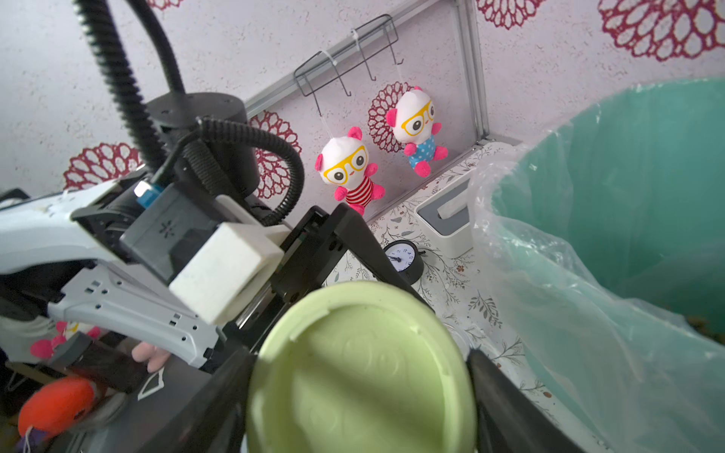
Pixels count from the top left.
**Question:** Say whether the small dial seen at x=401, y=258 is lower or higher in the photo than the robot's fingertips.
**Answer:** higher

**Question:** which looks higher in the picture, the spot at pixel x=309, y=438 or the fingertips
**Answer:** the fingertips

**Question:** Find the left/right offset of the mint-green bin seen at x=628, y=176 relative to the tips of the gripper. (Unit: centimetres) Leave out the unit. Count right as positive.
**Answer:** 27.0

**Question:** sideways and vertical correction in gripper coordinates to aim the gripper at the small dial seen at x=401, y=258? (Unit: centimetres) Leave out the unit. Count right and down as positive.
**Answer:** [8.3, 20.5]

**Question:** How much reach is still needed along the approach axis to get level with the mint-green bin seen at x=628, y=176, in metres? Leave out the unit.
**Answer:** 0.188

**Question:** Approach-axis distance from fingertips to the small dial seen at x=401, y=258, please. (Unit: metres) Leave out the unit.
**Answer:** 0.370

